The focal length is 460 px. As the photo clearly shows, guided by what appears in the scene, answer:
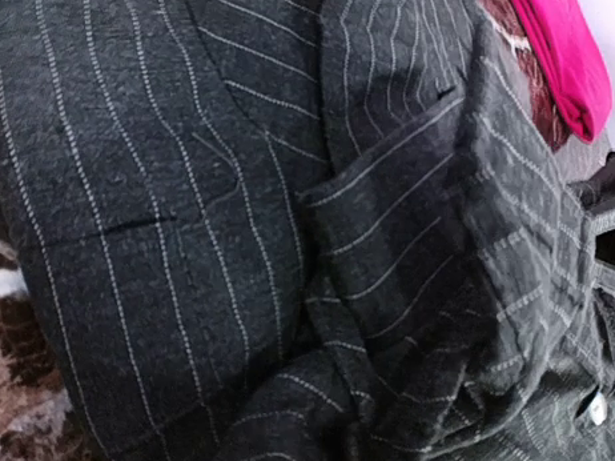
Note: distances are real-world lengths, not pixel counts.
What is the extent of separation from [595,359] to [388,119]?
0.091m

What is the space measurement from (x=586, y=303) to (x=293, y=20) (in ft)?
0.368

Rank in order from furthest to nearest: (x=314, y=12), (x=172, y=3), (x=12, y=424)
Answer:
1. (x=314, y=12)
2. (x=172, y=3)
3. (x=12, y=424)

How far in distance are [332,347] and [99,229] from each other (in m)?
0.055

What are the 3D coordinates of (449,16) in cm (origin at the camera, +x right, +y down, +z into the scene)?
(6.4, -9.5, 18.3)

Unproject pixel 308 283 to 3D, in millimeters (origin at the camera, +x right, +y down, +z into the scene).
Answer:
(0, 13, 110)

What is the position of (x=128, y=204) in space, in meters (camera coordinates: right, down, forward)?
(-0.037, -0.005, 0.089)

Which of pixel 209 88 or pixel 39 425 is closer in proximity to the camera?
pixel 39 425

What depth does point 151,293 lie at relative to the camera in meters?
0.088

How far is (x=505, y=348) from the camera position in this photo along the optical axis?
0.253 feet

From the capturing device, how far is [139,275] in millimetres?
88

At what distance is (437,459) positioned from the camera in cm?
7.3

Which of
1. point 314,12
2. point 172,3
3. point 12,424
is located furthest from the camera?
point 314,12

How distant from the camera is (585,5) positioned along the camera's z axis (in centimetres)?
50.7

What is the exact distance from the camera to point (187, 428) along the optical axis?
87 millimetres

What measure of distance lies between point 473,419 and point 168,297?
2.54 inches

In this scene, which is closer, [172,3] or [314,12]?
[172,3]

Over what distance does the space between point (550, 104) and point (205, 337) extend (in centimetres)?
33.6

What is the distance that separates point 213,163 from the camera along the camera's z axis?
10.3 centimetres

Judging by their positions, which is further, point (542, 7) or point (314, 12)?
point (542, 7)

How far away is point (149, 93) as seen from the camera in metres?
0.096

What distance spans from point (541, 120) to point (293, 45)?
240mm

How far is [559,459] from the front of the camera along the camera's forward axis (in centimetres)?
8.9
